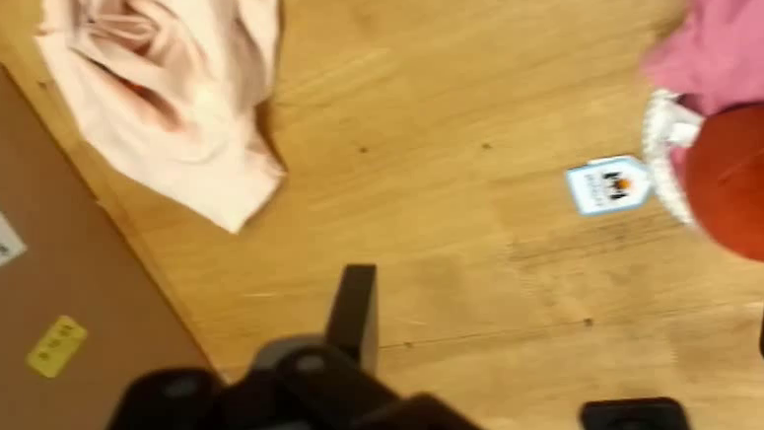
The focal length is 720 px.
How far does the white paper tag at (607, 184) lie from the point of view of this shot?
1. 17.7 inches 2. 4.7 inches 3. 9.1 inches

1. 17.7 inches

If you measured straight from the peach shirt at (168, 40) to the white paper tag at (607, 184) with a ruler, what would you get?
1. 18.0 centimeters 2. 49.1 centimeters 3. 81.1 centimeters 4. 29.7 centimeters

4. 29.7 centimeters

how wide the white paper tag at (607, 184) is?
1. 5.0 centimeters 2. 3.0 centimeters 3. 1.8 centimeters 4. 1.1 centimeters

1. 5.0 centimeters

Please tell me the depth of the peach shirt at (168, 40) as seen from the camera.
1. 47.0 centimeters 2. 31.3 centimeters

1. 47.0 centimeters

